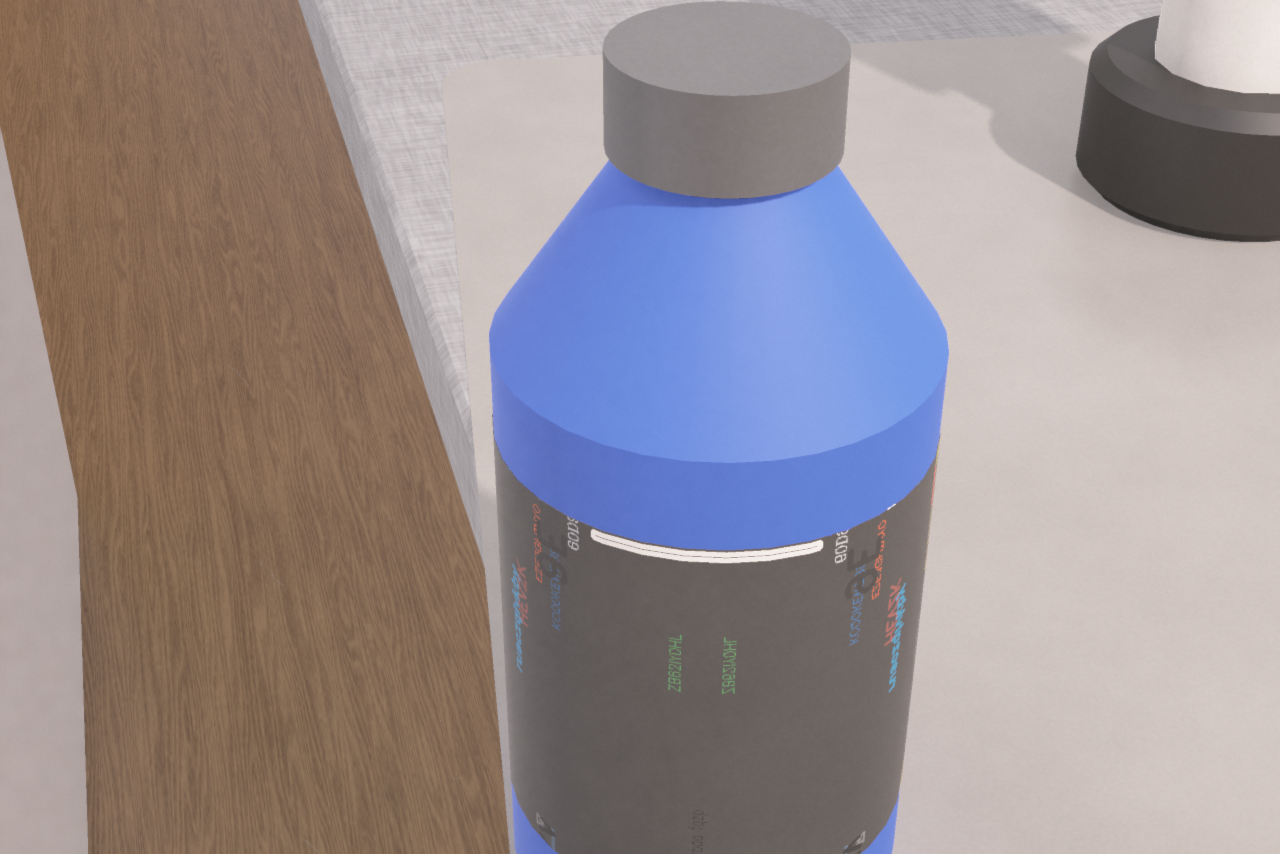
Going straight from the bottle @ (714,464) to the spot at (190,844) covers 1.414 m.
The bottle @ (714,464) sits 0.218 m from the camera.
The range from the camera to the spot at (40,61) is 2.941 m.
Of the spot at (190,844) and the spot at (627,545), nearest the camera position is the spot at (627,545).
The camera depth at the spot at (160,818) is 1.558 m.
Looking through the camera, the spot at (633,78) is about 0.212 m away.
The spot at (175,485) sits 1.965 m from the camera.
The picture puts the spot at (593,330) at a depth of 0.223 m.
